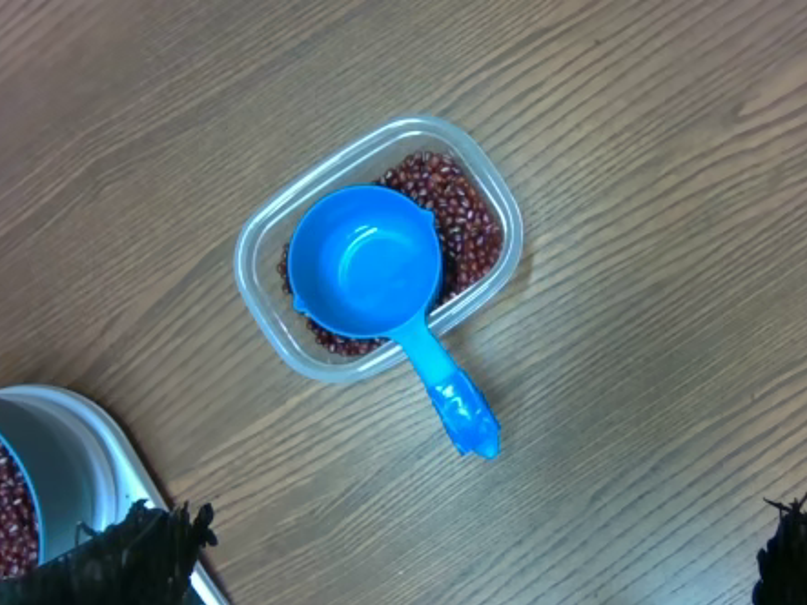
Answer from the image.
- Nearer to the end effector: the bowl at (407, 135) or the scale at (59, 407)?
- the bowl
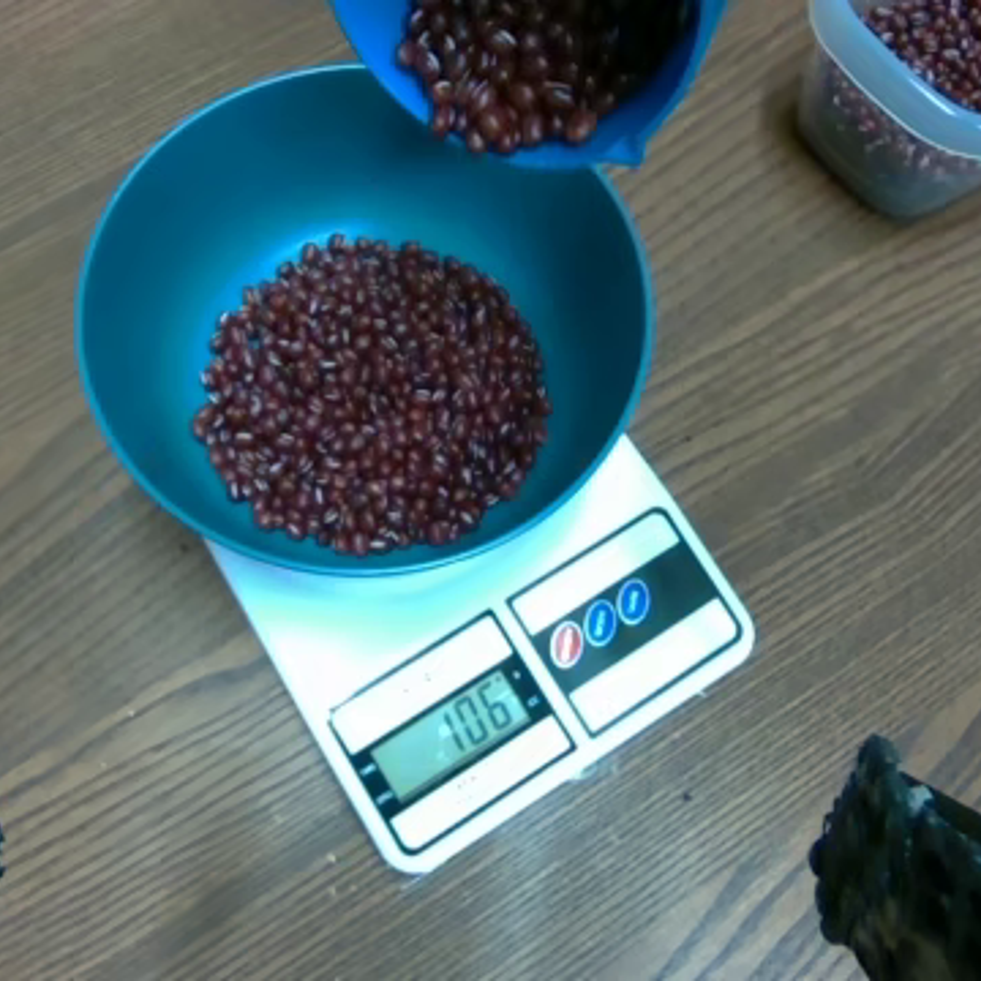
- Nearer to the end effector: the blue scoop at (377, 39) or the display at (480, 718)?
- the blue scoop
